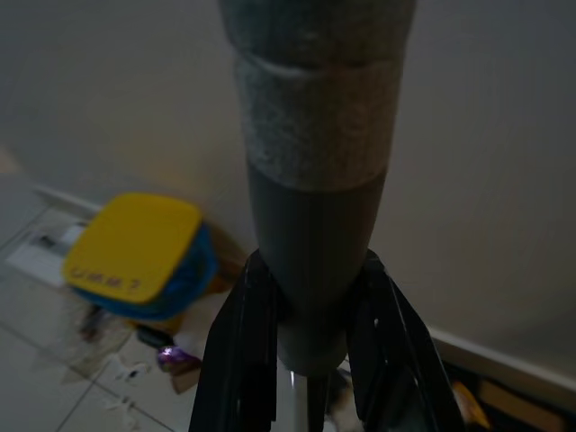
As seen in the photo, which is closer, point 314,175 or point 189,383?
point 314,175

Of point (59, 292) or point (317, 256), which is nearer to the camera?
point (317, 256)

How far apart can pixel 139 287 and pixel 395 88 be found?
0.69 metres

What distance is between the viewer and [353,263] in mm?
75

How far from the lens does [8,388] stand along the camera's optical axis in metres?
0.81

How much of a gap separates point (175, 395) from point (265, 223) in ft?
2.76

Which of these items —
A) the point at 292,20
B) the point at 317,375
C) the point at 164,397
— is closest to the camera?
the point at 292,20

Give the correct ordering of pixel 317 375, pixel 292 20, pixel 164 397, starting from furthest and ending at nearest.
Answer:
1. pixel 164 397
2. pixel 317 375
3. pixel 292 20

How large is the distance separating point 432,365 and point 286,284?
3.2cm

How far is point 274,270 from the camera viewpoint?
0.253ft

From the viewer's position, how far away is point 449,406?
0.198ft

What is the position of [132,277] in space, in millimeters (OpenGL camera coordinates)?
(-296, -117, -678)

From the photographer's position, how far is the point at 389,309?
73mm

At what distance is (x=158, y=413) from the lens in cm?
75.8

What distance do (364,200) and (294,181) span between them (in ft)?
0.04

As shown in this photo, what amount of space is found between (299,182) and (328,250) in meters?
0.01

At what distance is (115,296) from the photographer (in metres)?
0.65

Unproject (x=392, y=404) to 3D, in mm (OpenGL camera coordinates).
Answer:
(19, -35, -68)

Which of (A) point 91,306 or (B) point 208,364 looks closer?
(B) point 208,364

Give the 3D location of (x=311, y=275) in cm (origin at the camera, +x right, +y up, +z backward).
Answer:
(0.4, -1.2, -7.3)

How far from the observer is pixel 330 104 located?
0.06 m

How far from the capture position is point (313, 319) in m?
0.08
